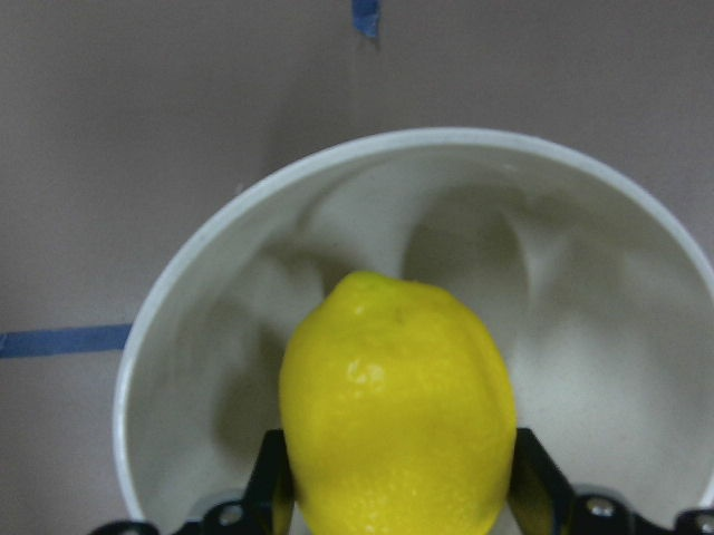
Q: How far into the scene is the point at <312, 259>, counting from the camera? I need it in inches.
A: ~7.1 inches
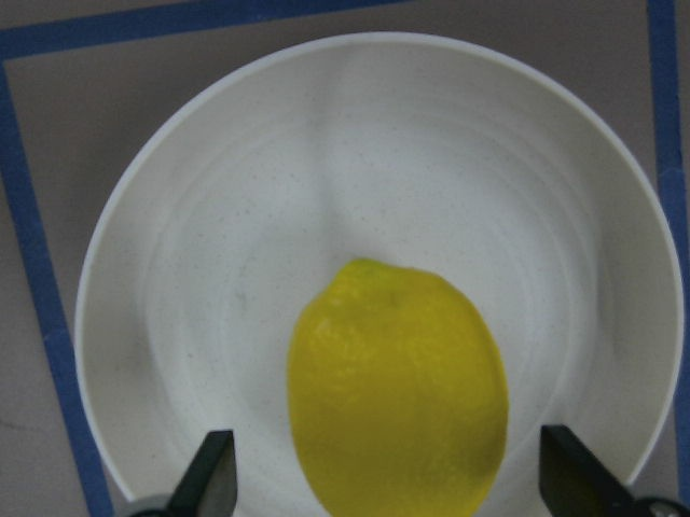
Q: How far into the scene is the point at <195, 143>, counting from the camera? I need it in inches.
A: ~6.2 inches
